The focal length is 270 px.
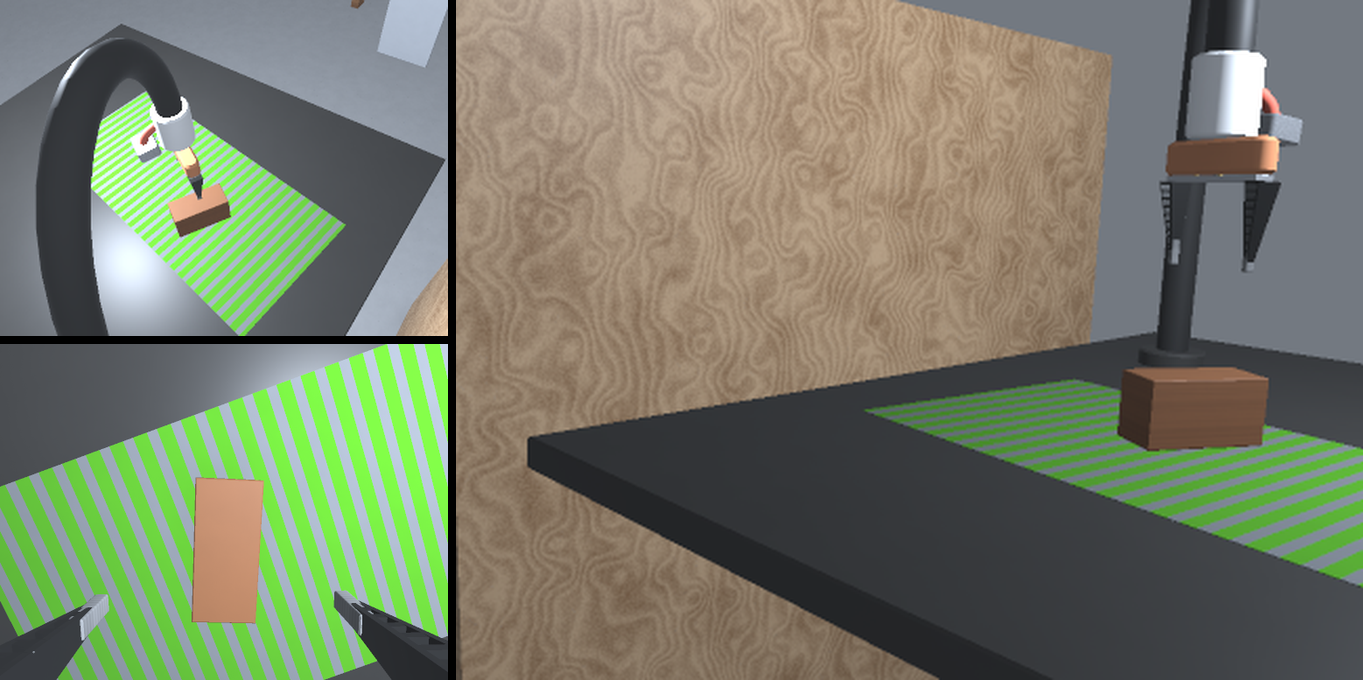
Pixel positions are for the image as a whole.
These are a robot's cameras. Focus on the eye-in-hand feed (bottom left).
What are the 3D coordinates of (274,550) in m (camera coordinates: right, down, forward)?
(0.054, 0.041, 0.288)

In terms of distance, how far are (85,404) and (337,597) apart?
10.88 inches

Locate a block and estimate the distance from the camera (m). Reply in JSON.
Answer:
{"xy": [226, 550], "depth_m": 0.219}

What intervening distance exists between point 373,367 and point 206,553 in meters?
0.247

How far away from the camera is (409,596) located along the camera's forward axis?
30.1 centimetres

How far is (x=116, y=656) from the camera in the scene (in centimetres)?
29.8

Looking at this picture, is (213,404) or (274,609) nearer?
(213,404)

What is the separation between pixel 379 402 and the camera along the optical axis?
10.70 inches

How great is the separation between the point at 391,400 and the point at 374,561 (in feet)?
0.556

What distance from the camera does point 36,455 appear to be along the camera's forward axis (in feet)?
0.877

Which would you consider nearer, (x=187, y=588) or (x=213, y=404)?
(x=213, y=404)

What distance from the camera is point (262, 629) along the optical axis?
30.0 cm

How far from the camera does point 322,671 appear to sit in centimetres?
30.9

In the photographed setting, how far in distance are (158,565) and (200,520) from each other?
10.0cm

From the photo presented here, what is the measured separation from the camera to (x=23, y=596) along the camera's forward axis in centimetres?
28.5

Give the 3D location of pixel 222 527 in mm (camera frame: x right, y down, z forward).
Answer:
(-1, 13, 217)

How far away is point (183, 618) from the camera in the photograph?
295 mm
